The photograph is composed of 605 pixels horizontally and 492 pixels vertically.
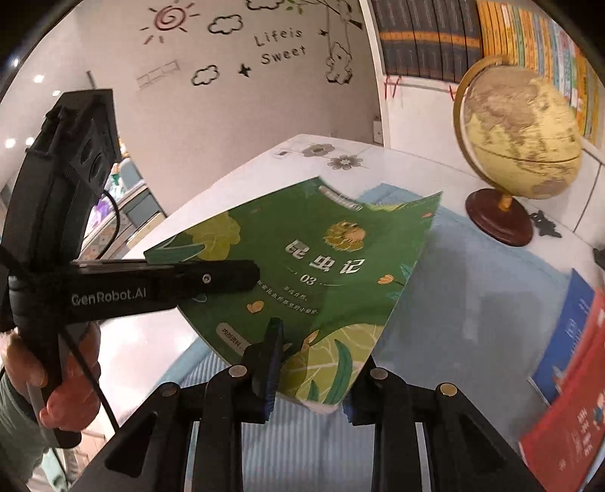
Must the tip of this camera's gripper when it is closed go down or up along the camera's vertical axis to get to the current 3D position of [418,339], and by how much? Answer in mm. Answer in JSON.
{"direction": "down", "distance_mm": 33}

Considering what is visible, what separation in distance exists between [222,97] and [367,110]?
150.9 centimetres

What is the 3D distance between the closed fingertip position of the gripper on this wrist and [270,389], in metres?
0.055

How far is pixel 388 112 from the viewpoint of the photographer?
1.364 feet

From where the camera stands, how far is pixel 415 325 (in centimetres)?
21.4

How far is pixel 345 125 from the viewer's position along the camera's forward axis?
1838 mm

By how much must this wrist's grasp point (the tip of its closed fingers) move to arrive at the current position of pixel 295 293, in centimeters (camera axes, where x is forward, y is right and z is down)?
(2.2, -0.7, -2.1)

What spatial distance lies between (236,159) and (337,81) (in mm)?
1127

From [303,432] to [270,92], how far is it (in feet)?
5.611

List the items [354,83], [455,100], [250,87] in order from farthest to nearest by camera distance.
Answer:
[354,83] → [250,87] → [455,100]

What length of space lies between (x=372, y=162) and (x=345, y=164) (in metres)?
0.059

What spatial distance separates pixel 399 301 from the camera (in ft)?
0.771

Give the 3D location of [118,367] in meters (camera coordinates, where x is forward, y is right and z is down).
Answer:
(0.256, -0.294, 0.154)

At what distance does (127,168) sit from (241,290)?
1639 mm

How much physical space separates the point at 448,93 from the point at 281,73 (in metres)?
1.420

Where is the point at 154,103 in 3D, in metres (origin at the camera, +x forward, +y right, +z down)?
(0.821, -0.811, -0.893)

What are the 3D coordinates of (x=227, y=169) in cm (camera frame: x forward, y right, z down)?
(137.0, -50.6, -65.2)

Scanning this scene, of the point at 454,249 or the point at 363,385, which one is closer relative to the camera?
the point at 363,385

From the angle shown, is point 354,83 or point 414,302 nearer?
point 414,302

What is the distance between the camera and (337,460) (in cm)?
15.0

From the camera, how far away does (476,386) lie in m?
0.156

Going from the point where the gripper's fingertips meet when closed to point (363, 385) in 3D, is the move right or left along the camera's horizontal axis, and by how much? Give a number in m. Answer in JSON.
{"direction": "right", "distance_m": 0.021}

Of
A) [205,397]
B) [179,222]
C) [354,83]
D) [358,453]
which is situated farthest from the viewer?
[354,83]

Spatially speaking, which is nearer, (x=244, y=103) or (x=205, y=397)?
(x=205, y=397)

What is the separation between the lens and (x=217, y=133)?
3.873 feet

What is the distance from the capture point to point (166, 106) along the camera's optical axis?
34.63 inches

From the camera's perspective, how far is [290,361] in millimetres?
114
